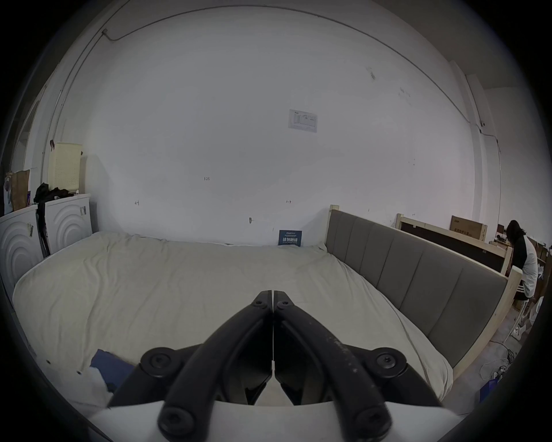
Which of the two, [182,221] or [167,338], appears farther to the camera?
[182,221]

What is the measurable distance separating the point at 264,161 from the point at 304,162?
11.84 inches

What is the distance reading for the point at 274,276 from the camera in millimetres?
739

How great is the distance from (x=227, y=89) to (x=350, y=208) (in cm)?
137.4

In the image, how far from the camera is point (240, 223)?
1.166 metres

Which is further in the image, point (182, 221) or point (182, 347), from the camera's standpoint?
point (182, 221)

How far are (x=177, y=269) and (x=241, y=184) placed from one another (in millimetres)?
700

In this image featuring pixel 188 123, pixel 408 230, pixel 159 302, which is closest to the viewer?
pixel 159 302

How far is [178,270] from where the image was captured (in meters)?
0.677

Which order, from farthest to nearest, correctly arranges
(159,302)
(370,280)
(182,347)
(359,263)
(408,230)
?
(408,230), (359,263), (370,280), (159,302), (182,347)

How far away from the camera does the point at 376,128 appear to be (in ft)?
3.780

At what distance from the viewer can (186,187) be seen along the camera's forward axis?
105.8cm

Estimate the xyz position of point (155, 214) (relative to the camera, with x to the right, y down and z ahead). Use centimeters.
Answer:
(-94.7, -5.7, 105.4)

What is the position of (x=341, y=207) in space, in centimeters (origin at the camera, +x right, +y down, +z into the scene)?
(52.8, -11.7, 125.3)

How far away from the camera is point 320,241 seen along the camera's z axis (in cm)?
125.2

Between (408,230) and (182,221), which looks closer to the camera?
(182,221)

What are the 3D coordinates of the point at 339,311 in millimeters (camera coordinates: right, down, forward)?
(225, 320, 497)

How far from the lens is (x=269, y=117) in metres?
1.041

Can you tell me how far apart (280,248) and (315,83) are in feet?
4.477

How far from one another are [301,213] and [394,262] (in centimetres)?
78.8

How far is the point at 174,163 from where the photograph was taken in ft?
3.311

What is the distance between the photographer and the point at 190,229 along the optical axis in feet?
3.673

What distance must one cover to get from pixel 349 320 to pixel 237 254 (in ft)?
2.373
